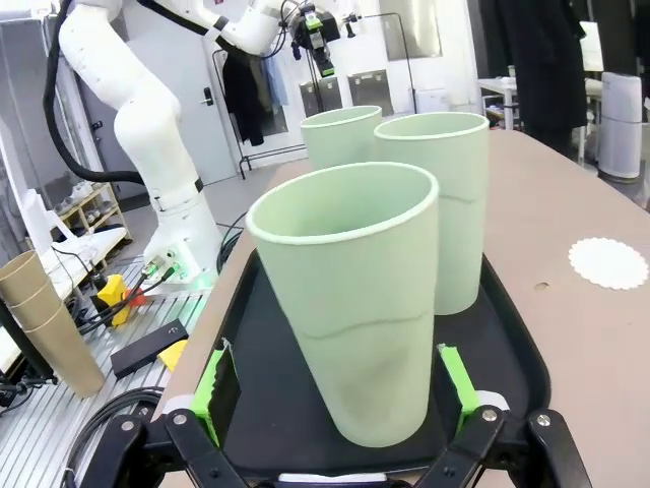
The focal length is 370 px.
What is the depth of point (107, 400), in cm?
48.4
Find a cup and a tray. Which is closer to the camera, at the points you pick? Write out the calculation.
Cup: at (364, 350), depth ≈ 16.1 cm
Tray: at (282, 431), depth ≈ 23.4 cm
Comparison: 16.1 < 23.4
Closer to the camera: cup
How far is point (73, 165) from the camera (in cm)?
61.6
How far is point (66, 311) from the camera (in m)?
0.458
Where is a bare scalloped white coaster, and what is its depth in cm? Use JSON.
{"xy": [607, 263], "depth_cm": 30.7}
